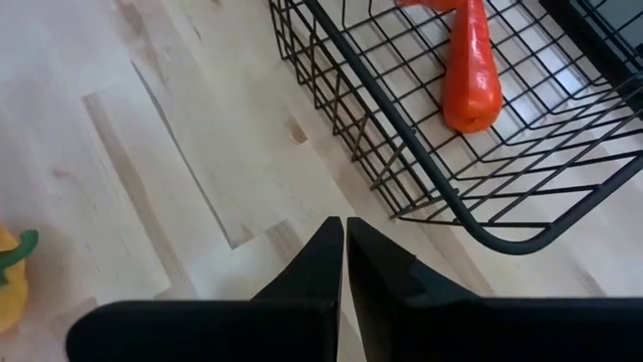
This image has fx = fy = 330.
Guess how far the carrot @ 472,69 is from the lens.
About 24.1 cm.
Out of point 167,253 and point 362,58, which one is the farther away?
Point 362,58.
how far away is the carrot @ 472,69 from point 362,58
About 8.8 cm.
